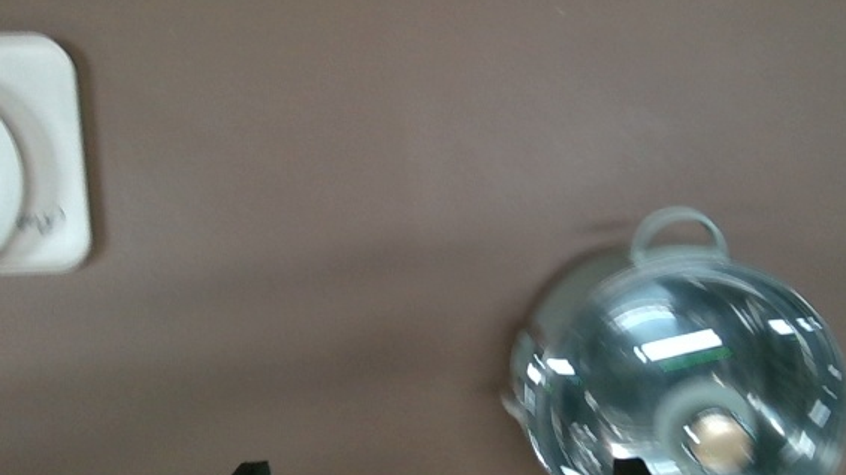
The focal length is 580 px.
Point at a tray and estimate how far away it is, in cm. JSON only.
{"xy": [47, 108], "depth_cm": 55.8}
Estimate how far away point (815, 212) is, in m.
0.561
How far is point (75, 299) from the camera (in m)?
0.575
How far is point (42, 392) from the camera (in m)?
0.585
